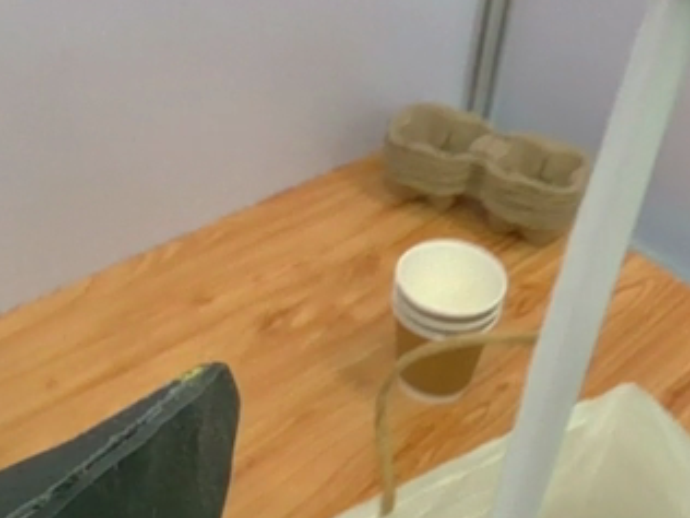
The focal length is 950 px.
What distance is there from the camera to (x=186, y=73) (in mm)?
848

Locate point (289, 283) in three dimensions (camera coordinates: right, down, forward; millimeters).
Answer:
(-48, 23, 908)

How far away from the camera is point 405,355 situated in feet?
2.554

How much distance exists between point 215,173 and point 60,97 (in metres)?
0.192

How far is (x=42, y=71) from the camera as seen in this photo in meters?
0.753

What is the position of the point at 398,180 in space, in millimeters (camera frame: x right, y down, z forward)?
(60, -83, 1000)

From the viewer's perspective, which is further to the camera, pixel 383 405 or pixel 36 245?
pixel 36 245

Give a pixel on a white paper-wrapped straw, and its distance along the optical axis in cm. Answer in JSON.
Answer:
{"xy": [595, 254], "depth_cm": 16.9}

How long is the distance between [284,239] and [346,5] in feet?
0.774

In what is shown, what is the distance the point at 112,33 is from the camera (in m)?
0.774

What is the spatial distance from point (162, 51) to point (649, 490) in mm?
549

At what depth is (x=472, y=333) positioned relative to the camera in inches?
28.86

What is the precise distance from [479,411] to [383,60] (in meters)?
0.412

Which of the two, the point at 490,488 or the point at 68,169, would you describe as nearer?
the point at 490,488

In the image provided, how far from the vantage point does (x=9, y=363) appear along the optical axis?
0.807 metres

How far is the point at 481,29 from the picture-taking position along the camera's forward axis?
3.592 ft

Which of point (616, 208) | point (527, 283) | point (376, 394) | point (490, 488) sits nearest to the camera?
point (616, 208)

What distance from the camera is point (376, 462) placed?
0.748 meters
